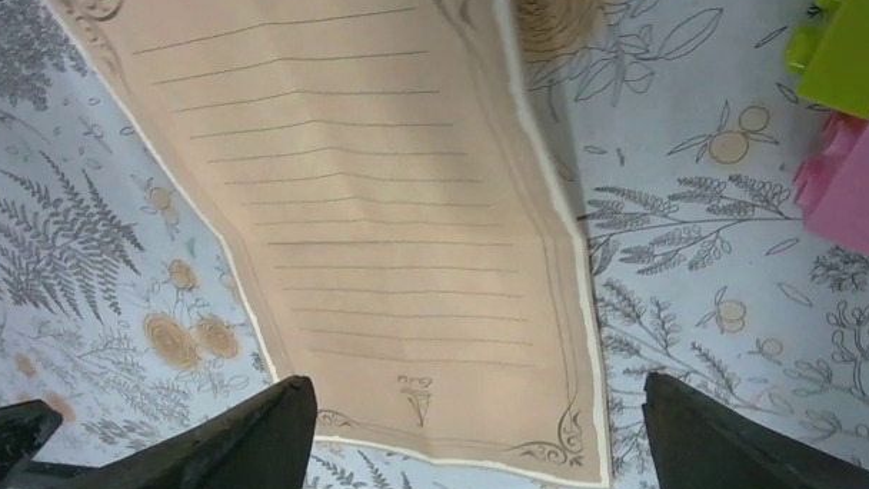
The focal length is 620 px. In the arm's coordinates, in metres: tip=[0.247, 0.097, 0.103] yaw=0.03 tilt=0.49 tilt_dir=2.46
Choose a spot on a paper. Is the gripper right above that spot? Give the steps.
Paper: pixel (309, 79)
Spot straight below the gripper: (582, 225)
Offset right in the picture ≈ -0.110 m
Offset up in the picture ≈ 0.044 m
Picture right, in the arm's axes = (cos(yaw), sin(yaw)) = (cos(0.03), sin(0.03)) = (1.000, 0.030)
Picture up, in the arm's axes = (-sin(yaw), cos(yaw)) = (-0.030, 1.000)
Move = offset right × picture right + offset up × picture up = -0.110 × (1.000, 0.030) + 0.044 × (-0.030, 1.000) = (-0.111, 0.041) m
Goal = tip + move = (0.247, 0.097) + (-0.111, 0.041) = (0.136, 0.138) m
Length of the move = √((-0.111)² + 0.041²) = 0.118 m
Lined up (within 0.02 m)? 0.118 ≥ 0.02, so no
